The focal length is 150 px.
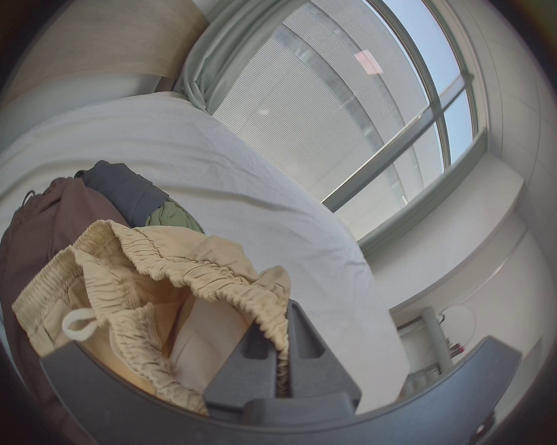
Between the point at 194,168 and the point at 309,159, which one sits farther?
the point at 309,159

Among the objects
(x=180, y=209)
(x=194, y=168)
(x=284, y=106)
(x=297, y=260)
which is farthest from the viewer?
(x=284, y=106)

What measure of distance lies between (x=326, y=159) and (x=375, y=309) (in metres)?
1.193

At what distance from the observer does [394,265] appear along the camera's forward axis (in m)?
1.646

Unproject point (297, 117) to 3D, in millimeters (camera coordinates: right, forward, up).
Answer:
(144, 982, 789)

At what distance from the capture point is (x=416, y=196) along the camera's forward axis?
4.569 feet

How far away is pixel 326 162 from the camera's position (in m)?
1.251

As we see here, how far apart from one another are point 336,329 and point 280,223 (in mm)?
388

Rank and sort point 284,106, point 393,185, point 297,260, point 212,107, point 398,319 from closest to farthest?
point 297,260
point 212,107
point 284,106
point 393,185
point 398,319

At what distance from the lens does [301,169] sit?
4.178ft

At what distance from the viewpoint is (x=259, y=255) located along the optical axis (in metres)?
0.357

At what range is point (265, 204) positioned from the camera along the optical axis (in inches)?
20.87

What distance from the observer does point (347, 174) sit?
134.5 centimetres

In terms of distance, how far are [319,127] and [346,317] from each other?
1240 millimetres

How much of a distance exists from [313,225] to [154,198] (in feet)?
2.262

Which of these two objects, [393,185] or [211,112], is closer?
[211,112]

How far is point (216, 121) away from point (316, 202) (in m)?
0.929

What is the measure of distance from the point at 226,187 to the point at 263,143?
0.838 meters

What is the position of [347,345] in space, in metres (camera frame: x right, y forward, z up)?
(0.214, 0.356, -0.379)

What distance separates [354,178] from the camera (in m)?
1.345

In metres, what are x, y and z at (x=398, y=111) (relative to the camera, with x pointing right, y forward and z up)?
(1.087, 0.936, 1.008)

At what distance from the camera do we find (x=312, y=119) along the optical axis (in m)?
1.000

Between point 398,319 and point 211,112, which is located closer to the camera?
point 211,112
